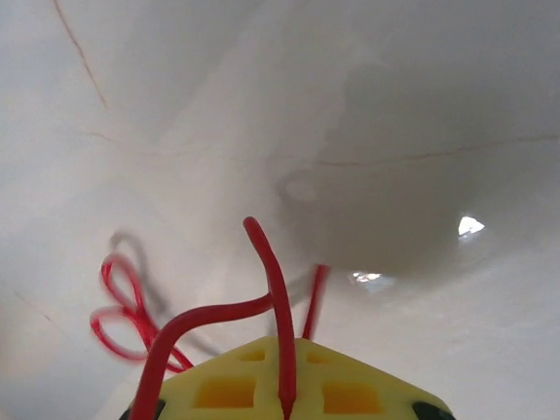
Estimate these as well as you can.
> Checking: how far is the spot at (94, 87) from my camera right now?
Its depth is about 9.9 cm.
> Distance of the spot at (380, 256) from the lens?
It's 9.3 cm away.
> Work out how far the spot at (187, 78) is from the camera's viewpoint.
About 8.9 cm from the camera.
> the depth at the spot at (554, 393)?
Maybe 9.4 cm.
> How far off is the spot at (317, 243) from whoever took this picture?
Its depth is about 9.8 cm.
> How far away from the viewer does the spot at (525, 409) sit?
It's roughly 10.0 cm from the lens.
